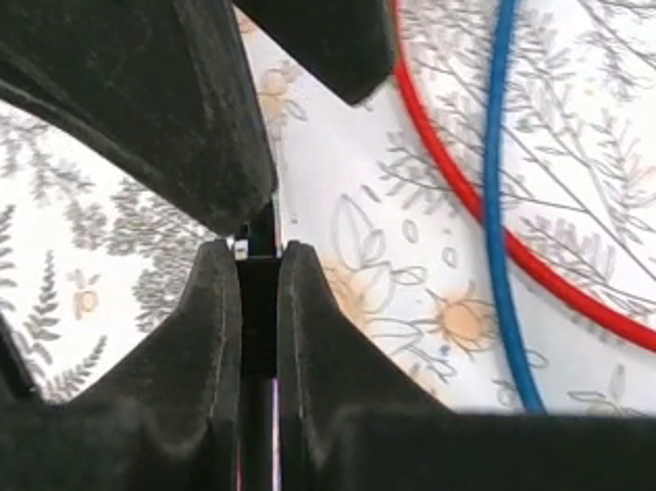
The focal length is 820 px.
[request] I'd like the distance from the camera to the spot at pixel 105,98.
[reply] The camera is separated from the spot at pixel 105,98 by 10.6 centimetres.
[request] what is distance of the spot at pixel 455,65 to the camera
[reply] The camera sees the spot at pixel 455,65 at a depth of 27.1 centimetres.
[request] How far does the spot at pixel 261,86 lie from the point of view of this shot?
[reply] Judging by eye, the spot at pixel 261,86 is 29.6 centimetres from the camera.
[request] Please tell me the depth of the spot at pixel 402,182 as seen from the camera.
[reply] In this image, the depth of the spot at pixel 402,182 is roughly 27.6 centimetres.
[request] How far does the camera sit from the spot at pixel 317,367?
[reply] The spot at pixel 317,367 lies at roughly 9.1 centimetres from the camera.
[request] Depth estimate for the spot at pixel 350,194, please.
[reply] Measured from the camera, the spot at pixel 350,194 is 28.2 centimetres away.
